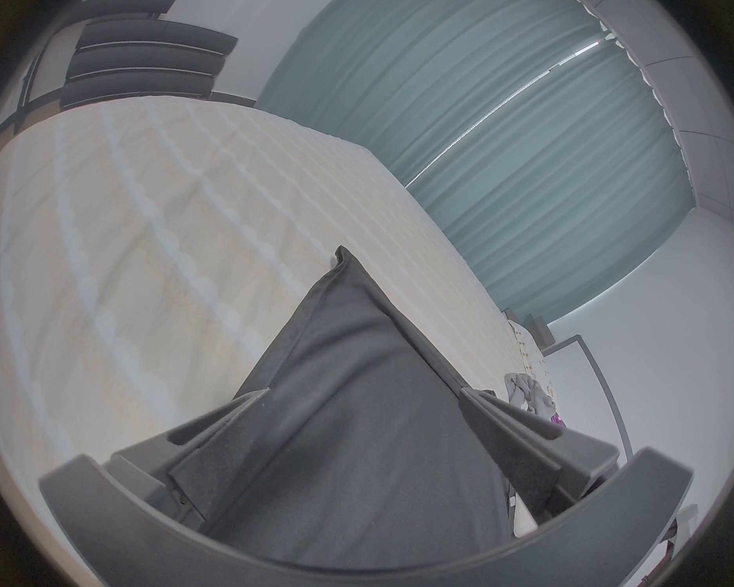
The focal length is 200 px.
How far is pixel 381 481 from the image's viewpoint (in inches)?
5.63

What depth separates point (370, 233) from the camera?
40.9cm

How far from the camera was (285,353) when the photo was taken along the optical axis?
156 millimetres

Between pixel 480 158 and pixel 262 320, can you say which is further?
pixel 480 158

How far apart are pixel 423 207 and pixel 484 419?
1.532m

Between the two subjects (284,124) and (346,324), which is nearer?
(346,324)

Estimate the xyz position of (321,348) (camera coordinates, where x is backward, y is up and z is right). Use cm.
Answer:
(-18.1, -5.0, -4.2)

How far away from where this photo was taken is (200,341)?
11.9 centimetres

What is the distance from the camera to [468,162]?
3.767 ft

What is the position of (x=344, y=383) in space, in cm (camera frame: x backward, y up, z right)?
(-17.8, -8.3, -2.1)

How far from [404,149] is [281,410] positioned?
1595mm

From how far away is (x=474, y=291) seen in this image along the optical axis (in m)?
0.908

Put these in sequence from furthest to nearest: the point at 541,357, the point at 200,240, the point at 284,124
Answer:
the point at 541,357 → the point at 284,124 → the point at 200,240

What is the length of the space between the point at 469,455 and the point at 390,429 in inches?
7.25

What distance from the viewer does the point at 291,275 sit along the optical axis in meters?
0.210

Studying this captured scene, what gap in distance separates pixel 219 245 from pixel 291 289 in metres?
0.084

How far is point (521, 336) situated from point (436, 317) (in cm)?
120.7

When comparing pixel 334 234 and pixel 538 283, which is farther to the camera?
pixel 538 283

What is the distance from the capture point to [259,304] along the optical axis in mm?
168

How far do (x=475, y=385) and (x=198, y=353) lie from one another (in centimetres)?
47.1

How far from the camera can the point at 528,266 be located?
1342mm

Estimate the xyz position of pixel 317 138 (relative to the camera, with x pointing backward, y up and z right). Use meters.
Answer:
(-0.559, 0.506, -0.162)

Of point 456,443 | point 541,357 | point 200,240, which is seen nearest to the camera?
point 200,240
